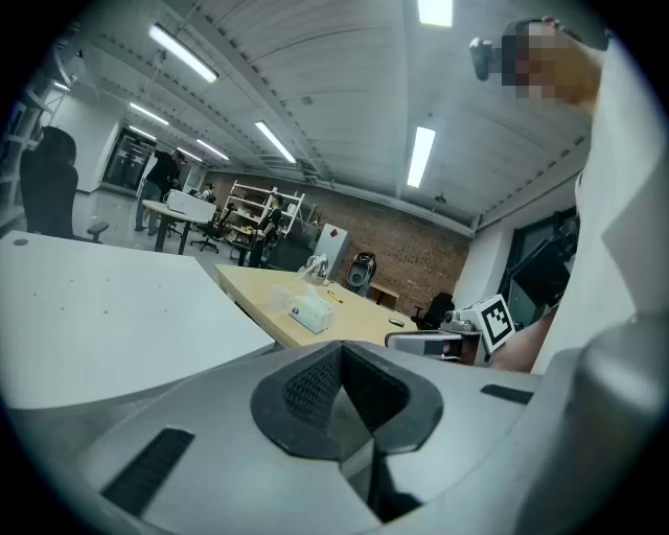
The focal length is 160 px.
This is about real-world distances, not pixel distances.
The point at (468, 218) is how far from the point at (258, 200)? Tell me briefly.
5.37m

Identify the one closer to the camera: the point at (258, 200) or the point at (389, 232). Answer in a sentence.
The point at (389, 232) is closer to the camera.

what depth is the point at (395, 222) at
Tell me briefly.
Close to 3.42m.

